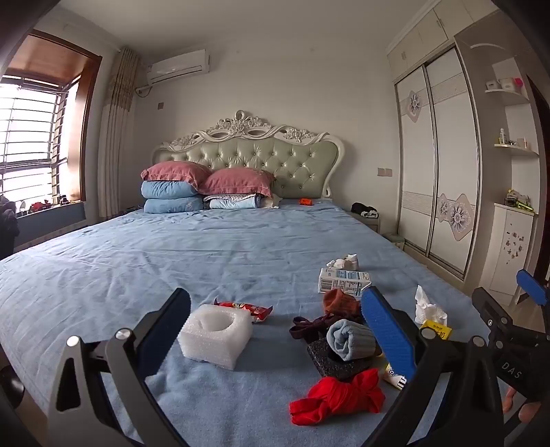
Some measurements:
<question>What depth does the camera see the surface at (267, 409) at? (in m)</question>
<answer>Roughly 0.169 m</answer>
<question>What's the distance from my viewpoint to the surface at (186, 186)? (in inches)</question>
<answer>Roughly 63.2 in</answer>
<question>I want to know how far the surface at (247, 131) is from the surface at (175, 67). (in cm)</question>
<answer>Roughly 130.2 cm</answer>
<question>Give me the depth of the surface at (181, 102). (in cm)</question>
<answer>Roughly 197.4 cm</answer>
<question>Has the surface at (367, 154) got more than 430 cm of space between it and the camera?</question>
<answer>Nope</answer>
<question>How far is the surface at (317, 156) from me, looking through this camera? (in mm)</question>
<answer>Roughly 2007 mm</answer>
